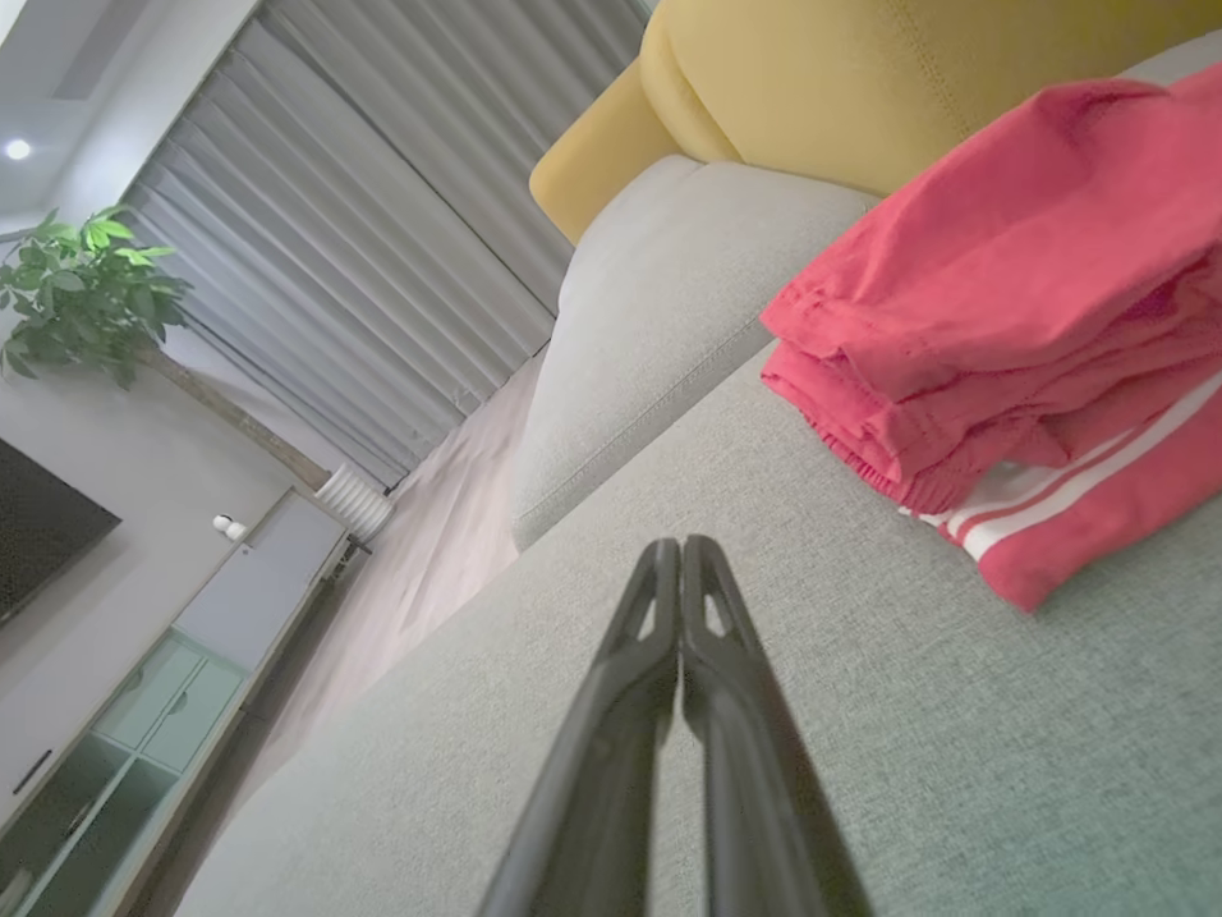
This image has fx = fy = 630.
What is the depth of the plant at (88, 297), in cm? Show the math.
True size ≈ 80.1 cm
Edge pixels: (17, 374), (140, 243)
Apparent size = √((140 − 17)² + (374 − 243)²) = 180 px
Distance = focal length × true size / apparent size = 630 × 80.1 / 180 = 280.4 cm
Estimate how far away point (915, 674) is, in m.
0.183
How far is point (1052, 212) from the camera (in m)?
0.201
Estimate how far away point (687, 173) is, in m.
1.677
